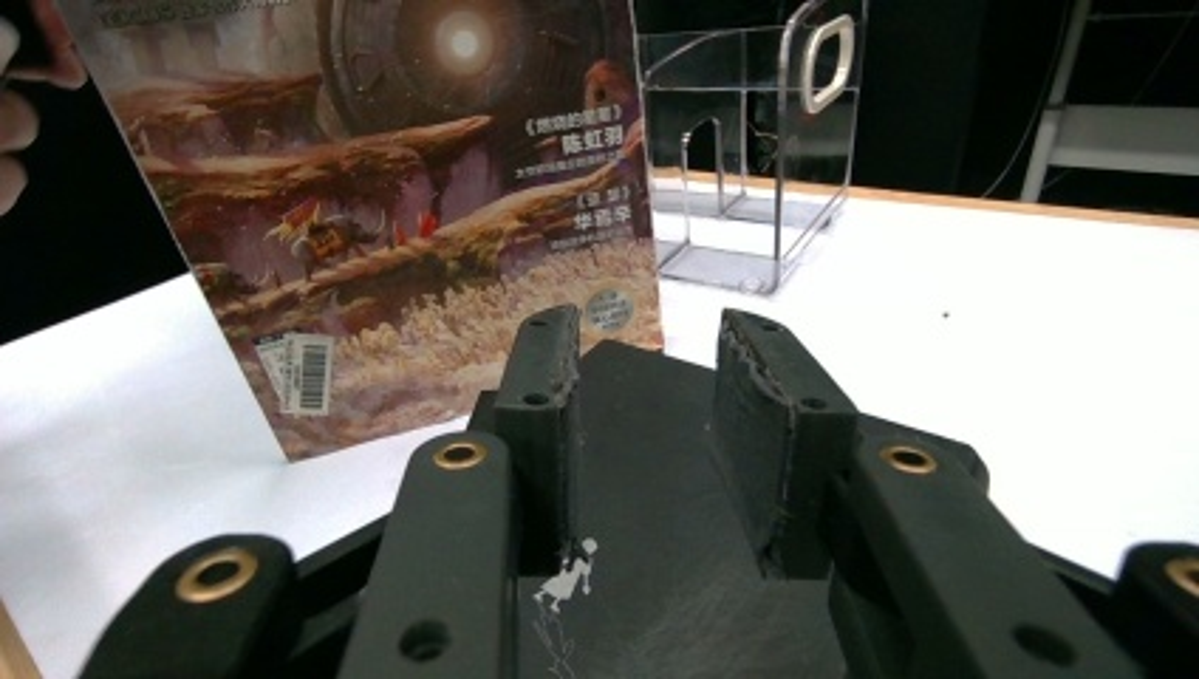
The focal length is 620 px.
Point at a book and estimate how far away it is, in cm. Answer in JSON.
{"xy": [388, 151], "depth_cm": 23.7}
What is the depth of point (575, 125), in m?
0.251
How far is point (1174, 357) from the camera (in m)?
0.268
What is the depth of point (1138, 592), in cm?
5.6
